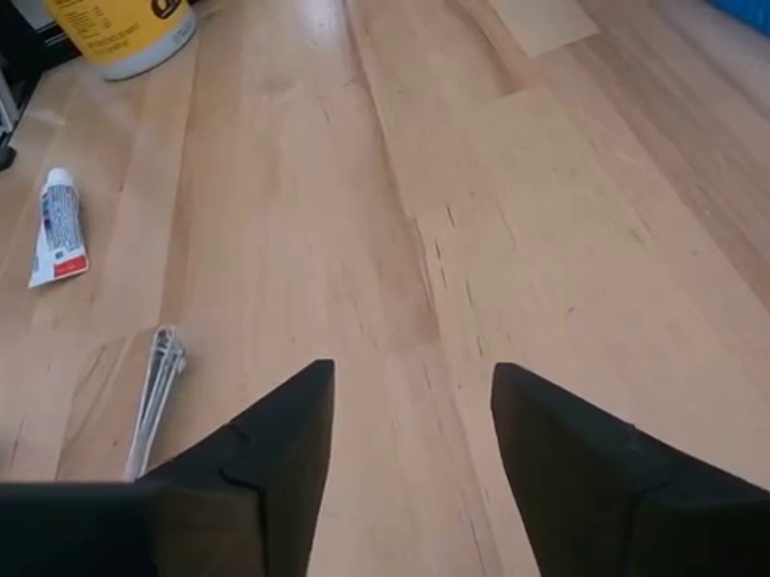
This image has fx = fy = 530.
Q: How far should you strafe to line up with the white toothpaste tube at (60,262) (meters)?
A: Left by 0.206 metres.
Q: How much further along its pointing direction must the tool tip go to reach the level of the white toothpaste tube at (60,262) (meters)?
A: Approximately 0.213 metres.
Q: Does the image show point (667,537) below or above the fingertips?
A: Below.
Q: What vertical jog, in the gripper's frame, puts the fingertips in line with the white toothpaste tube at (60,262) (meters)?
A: Down by 0.041 metres.
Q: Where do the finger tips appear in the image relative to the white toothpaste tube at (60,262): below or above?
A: Below.
